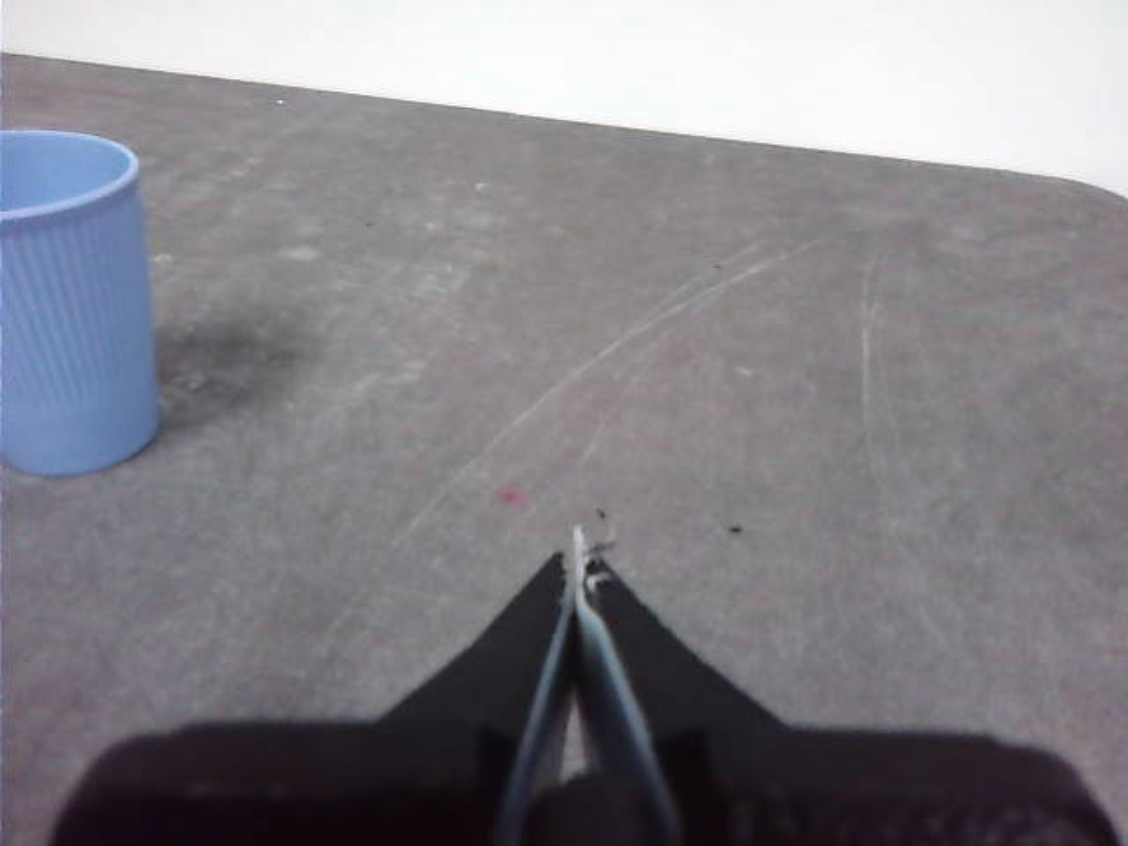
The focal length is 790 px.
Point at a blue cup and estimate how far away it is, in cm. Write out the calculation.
Location: (80, 409)
Edges: (79, 134), (79, 473)
Span in the image = 473 - 134 = 339 px
Physical span ~ 12.4 cm
Depth = focal length * physical span / span in the image = 790 * 12.4 / 339 = 28.9 cm
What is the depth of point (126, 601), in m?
0.25
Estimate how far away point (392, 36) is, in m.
0.69
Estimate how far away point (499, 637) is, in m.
0.09
